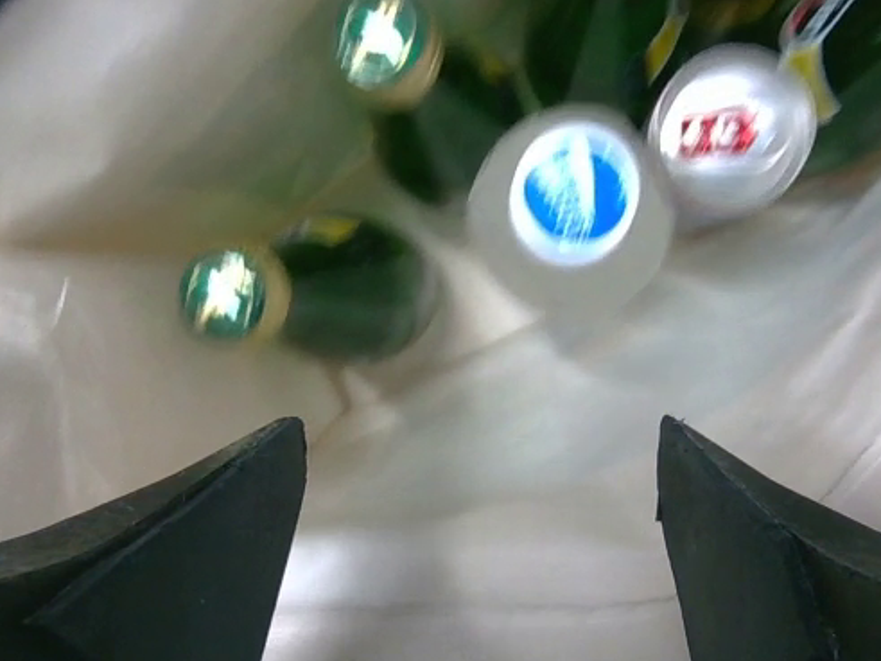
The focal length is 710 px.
Query: If the robot picked up the bag near [148, 110], would it need to carry it left or right to reach the green bottle near [341, 290]? Return JSON.
Result: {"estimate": "right"}
Query: The green bottle near [341, 290] is where the Perrier bottle near [601, 29] has to end up. Which way does it move, left or right? Return JSON.
Result: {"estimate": "left"}
Query: On the screen, which way vertically is the Perrier bottle near [601, 29] from the green bottle near [341, 290]? Up or down? Return JSON.
Result: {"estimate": "up"}
Query: Which direction in the image, down or up, should the bag near [148, 110] be moved toward the green bottle near [341, 290]? Return JSON.
Result: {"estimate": "down"}
